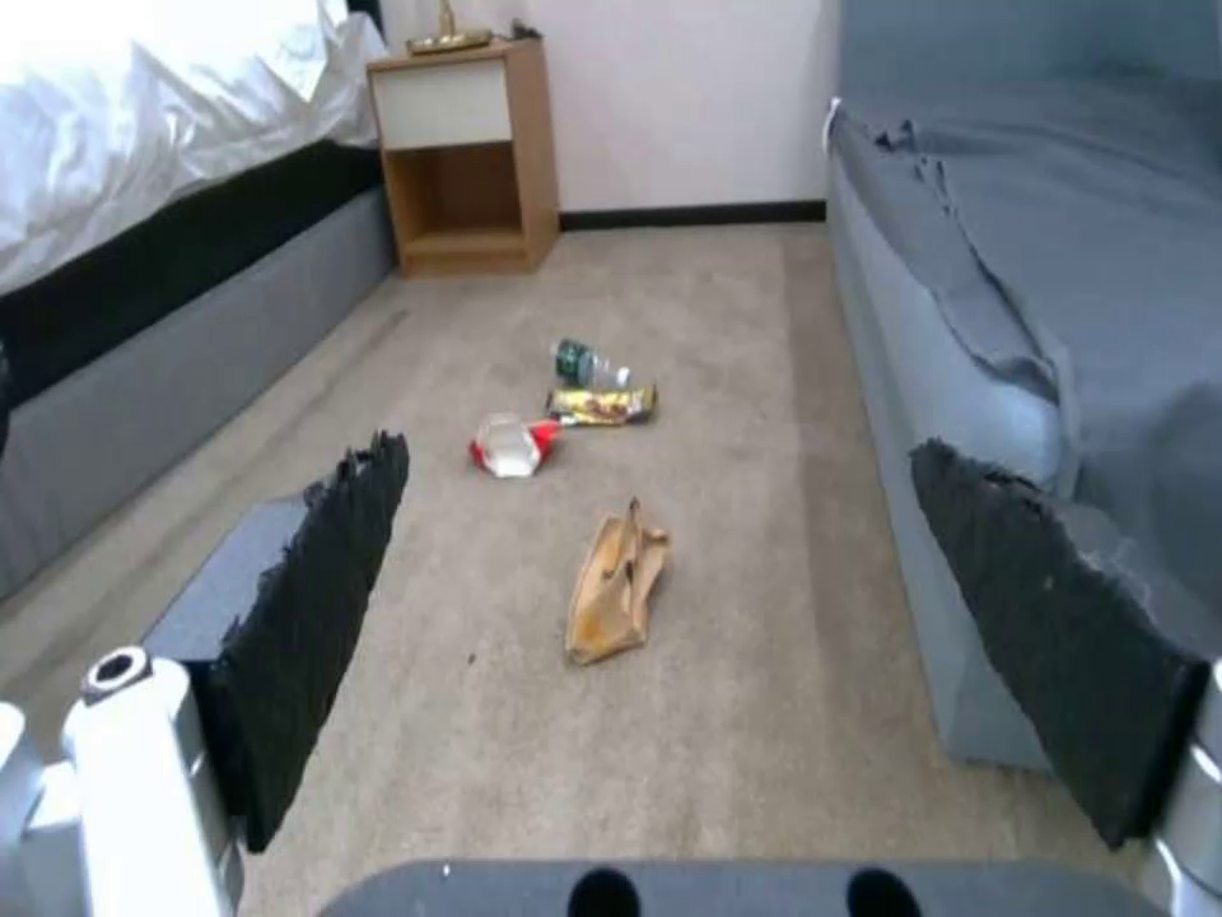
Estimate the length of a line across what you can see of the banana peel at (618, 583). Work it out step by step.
True size ≈ 8.9 cm
Edge pixels: (580, 574), (649, 592)
Size in the image = √((649 − 580)² + (592 − 574)²) = 71 px
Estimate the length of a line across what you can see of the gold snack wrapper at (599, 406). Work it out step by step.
True size ≈ 20.4 cm
Edge pixels: (546, 409), (656, 404)
Size in the image = √((656 − 546)² + (409 − 404)²) = 110 px
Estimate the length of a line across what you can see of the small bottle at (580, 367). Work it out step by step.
True size ≈ 15.1 cm
Edge pixels: (552, 353), (623, 388)
Size in the image = √((623 − 552)² + (388 − 353)²) = 79 px
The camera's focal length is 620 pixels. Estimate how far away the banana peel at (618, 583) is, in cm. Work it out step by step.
Distance = focal length × true size / size in the image = 620 × 8.9 / 71 = 77.7 cm
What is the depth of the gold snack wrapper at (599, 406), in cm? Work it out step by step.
Distance = focal length × true size / size in the image = 620 × 20.4 / 110 = 115.0 cm
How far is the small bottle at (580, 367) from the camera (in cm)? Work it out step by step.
Distance = focal length × true size / size in the image = 620 × 15.1 / 79 = 118.5 cm
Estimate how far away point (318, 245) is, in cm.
150.3
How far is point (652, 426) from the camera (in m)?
1.113
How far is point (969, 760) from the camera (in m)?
0.621
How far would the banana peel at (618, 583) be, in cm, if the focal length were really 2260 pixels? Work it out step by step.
Distance = focal length × true size / size in the image = 2260 × 8.9 / 71 = 283.3 cm
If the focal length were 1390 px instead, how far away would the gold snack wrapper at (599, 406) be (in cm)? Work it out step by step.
Distance = focal length × true size / size in the image = 1390 × 20.4 / 110 = 257.8 cm
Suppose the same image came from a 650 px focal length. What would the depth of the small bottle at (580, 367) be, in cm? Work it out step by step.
Distance = focal length × true size / size in the image = 650 × 15.1 / 79 = 124.2 cm
